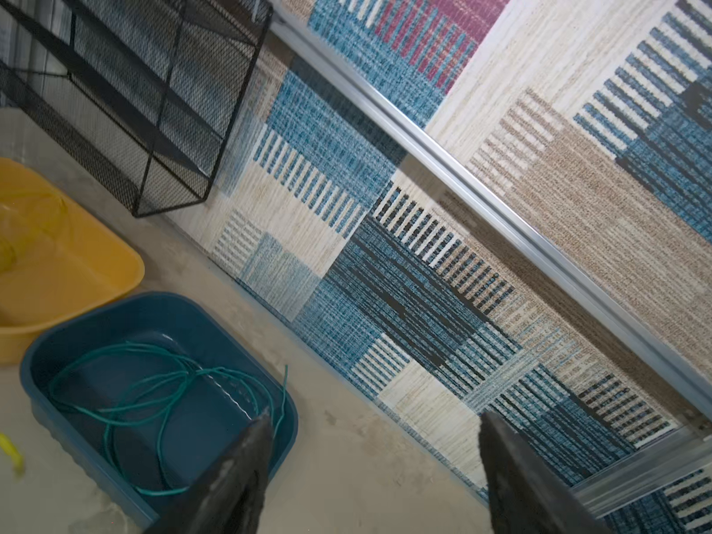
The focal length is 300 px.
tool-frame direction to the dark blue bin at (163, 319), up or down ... down
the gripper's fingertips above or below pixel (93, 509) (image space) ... above
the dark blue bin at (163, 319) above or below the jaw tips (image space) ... above
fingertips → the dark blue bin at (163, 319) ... 40.2 cm
